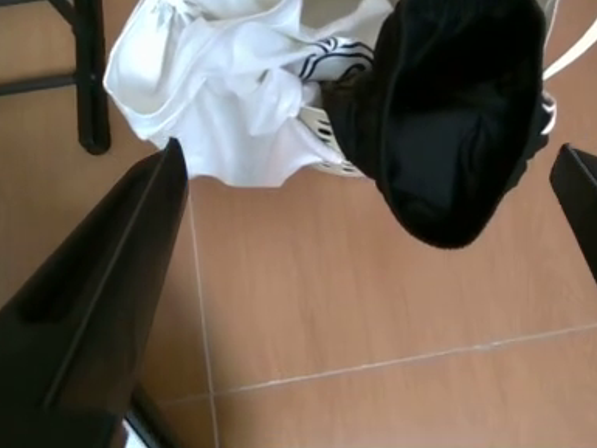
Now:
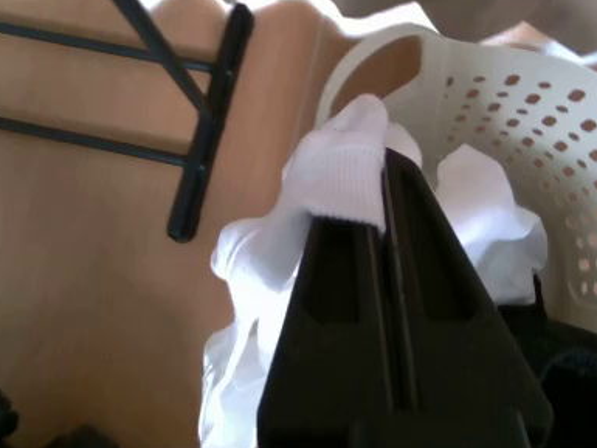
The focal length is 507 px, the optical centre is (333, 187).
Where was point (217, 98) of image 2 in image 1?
[86, 12]
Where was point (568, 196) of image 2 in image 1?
out of view
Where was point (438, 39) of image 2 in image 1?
out of view
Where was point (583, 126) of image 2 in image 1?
out of view
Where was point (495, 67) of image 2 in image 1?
out of view
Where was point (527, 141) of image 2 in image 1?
out of view
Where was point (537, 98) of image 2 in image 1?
out of view
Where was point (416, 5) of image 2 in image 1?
out of view
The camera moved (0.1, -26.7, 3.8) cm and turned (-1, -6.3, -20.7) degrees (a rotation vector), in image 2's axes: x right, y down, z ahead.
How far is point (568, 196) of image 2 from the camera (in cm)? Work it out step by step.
In image 1: out of view, so can't triangulate
Depth ≈ 67.3 cm
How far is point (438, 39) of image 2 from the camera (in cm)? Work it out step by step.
In image 1: out of view, so can't triangulate
Depth ≈ 45.5 cm
